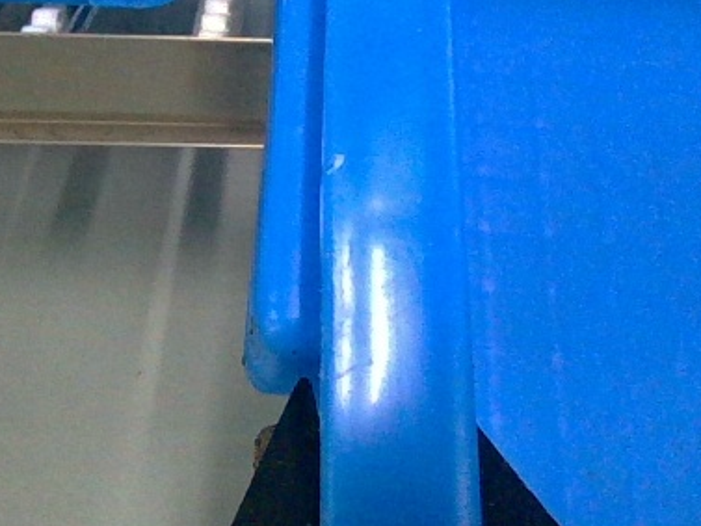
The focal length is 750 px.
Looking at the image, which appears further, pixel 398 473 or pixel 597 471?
pixel 597 471

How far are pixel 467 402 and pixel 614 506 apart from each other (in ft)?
0.576

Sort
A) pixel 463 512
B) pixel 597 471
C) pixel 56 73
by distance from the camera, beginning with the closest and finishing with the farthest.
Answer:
pixel 463 512 < pixel 597 471 < pixel 56 73

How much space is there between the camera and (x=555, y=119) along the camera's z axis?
0.276m

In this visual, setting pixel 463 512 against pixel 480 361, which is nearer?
pixel 463 512

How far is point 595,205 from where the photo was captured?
0.870 ft

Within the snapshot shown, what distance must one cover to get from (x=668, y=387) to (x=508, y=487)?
186 mm

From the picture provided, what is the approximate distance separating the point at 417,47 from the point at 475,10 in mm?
218

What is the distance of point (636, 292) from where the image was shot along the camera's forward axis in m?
0.255

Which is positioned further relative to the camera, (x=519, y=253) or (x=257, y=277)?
(x=519, y=253)

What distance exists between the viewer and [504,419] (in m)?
0.232

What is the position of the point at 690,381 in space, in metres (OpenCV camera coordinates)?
(0.107, 0.038, 0.247)

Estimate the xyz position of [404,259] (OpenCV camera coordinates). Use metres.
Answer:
(0.005, 0.000, 0.079)

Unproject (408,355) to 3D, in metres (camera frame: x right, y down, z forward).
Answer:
(0.006, 0.009, 0.076)

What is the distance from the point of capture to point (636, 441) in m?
0.237

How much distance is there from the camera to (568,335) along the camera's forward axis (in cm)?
24.6

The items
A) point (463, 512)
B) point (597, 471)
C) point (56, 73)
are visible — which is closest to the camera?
point (463, 512)

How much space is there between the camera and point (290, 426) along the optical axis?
83 millimetres

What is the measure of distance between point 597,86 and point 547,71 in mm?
19

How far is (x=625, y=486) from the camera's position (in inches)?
9.11

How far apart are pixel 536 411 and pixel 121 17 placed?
0.560m

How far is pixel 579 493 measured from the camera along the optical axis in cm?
23.0

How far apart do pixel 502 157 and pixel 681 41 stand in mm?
93
